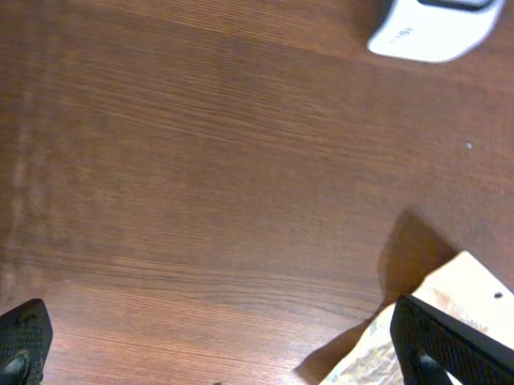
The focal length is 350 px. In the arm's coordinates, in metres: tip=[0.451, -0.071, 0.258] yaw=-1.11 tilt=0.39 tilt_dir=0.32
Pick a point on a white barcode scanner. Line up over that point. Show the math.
White barcode scanner: pixel (431, 30)
Going straight down, the gripper lands at: (208, 208)
Error right in the picture ≈ 0.193 m
Error up in the picture ≈ 0.163 m
Picture right, in the arm's axes = (cos(yaw), sin(yaw)) = (cos(-1.11), sin(-1.11)) = (0.445, -0.896)
Picture up, in the arm's axes = (-sin(yaw), cos(yaw)) = (0.896, 0.445)
Move = error right × picture right + error up × picture up = 0.193 × (0.445, -0.896) + 0.163 × (0.896, 0.445) = (0.232, -0.100) m
New position = tip + move = (0.451, -0.071) + (0.232, -0.100) = (0.683, -0.171) m
Distance to move = √(0.232² + (-0.100)²) = 0.253 m
Lined up already (within 0.02 m)? 0.253 ≥ 0.02, so no
